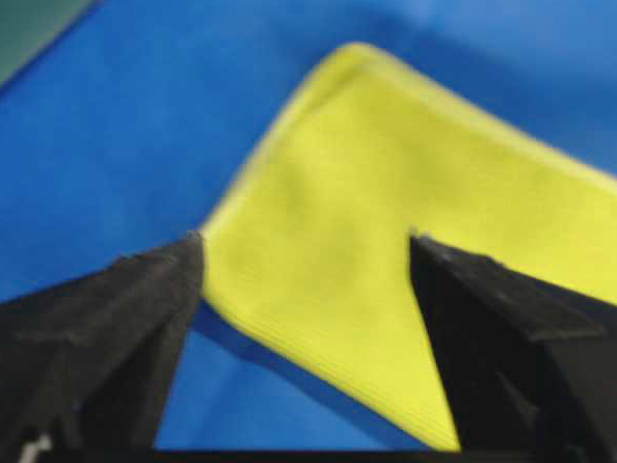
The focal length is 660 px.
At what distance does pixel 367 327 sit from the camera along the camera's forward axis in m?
0.264

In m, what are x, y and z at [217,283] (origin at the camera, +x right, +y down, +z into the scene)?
(-0.037, 0.022, 0.271)

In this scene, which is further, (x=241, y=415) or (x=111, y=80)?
(x=111, y=80)

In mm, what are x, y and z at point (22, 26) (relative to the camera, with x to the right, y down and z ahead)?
(-128, -92, 291)

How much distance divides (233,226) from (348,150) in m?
0.067

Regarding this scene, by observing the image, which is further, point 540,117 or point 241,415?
point 540,117

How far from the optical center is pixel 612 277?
282mm

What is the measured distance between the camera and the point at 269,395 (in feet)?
0.832

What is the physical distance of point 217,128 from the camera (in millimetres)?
313

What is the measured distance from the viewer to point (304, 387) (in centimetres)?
25.6

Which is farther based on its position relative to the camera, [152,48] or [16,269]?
[152,48]

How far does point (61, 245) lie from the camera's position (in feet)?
0.909

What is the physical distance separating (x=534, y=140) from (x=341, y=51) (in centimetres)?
10.6

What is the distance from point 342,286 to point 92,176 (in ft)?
0.400

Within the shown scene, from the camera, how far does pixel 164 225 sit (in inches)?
11.22

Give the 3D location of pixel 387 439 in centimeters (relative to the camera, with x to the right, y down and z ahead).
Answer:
(3.0, 7.8, 24.9)

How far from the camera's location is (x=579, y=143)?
0.323 meters

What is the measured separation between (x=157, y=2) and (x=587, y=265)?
9.69 inches

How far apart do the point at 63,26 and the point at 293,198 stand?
0.449 feet

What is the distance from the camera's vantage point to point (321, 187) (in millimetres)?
299

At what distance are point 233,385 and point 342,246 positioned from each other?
0.075m
